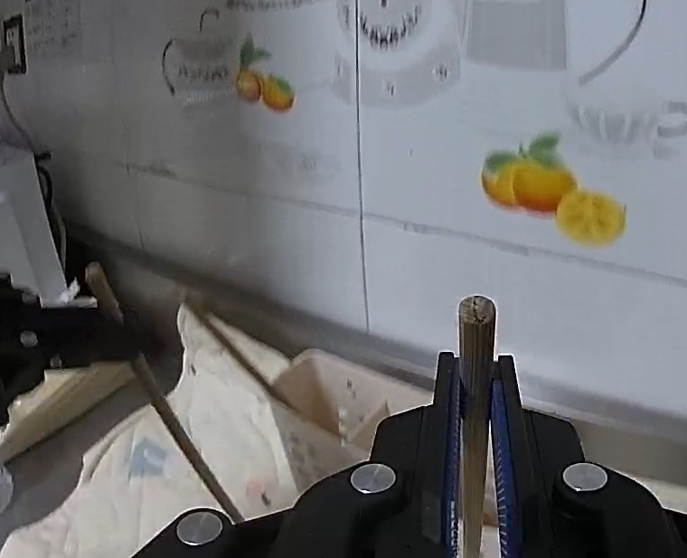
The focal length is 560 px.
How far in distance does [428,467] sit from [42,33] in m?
0.78

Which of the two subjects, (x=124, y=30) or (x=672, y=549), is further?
(x=124, y=30)

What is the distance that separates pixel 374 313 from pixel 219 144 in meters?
0.21

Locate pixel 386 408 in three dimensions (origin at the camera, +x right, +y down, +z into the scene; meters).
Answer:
(0.028, 0.092, 0.390)

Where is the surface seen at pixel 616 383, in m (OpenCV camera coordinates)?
(0.196, 0.081, 0.368)

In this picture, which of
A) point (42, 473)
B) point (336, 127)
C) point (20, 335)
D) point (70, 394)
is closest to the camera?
point (20, 335)

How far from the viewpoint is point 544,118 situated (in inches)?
12.41

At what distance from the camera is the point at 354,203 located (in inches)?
17.03

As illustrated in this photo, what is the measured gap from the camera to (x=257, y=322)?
1.726ft

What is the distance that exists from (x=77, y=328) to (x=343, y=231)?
0.28m

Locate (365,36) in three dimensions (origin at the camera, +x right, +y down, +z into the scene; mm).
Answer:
(10, -167, 362)

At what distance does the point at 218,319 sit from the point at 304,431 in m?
0.22

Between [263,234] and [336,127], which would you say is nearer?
[336,127]

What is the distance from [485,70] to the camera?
324mm

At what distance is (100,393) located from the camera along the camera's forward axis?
59.7 centimetres

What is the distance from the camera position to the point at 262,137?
46.0 cm

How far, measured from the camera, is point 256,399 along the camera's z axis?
1.792 ft

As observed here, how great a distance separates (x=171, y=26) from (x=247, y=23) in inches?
4.15

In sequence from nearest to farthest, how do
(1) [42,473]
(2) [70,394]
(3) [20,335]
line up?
(3) [20,335], (1) [42,473], (2) [70,394]

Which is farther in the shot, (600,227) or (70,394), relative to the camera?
(70,394)

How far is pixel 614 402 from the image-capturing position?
37.1 cm

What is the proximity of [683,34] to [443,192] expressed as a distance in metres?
0.20

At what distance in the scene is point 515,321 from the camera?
0.40m
